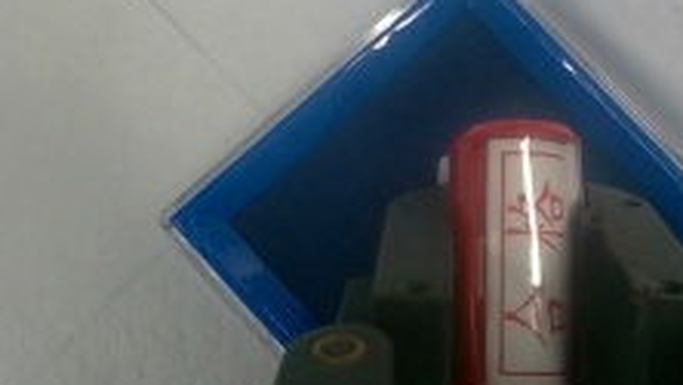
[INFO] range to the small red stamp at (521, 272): 91 millimetres
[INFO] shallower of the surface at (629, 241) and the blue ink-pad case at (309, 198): the surface at (629, 241)
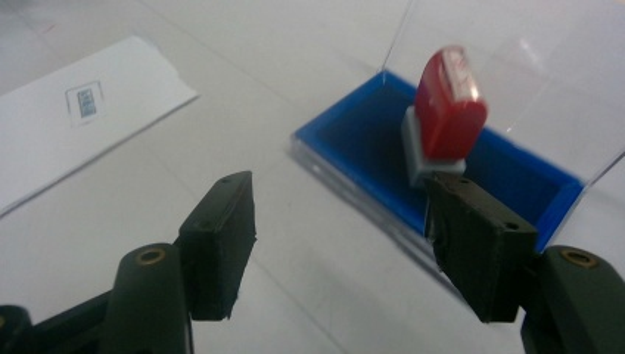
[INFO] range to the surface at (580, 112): 217 millimetres
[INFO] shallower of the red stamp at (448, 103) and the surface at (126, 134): the red stamp at (448, 103)
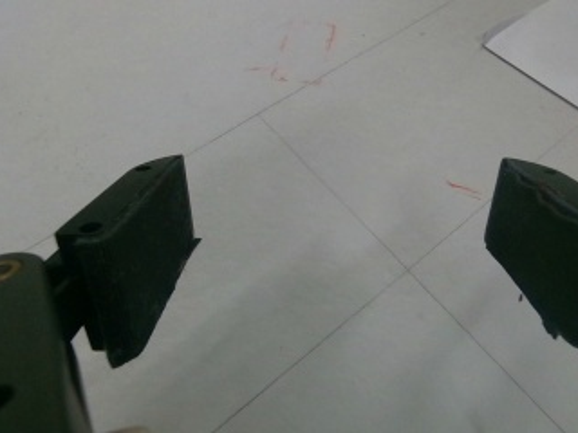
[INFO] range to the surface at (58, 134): 174 millimetres
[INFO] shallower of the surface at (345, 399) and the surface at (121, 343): the surface at (121, 343)
